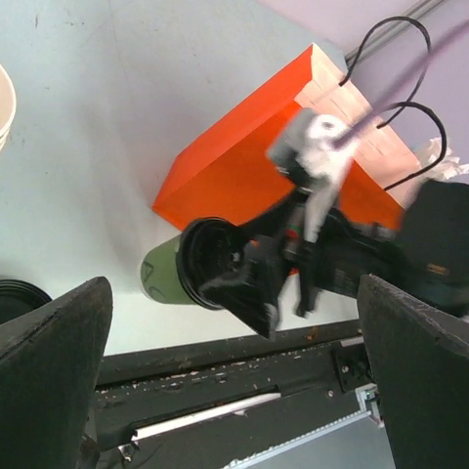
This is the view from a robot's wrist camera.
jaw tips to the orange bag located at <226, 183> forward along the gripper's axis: 27.5 centimetres
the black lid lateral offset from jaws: Left 22.6 centimetres
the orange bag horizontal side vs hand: Left
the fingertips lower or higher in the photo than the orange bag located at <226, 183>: Lower
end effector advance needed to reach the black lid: 12.8 centimetres
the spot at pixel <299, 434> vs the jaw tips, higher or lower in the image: Lower
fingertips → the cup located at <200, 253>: 24.4 centimetres
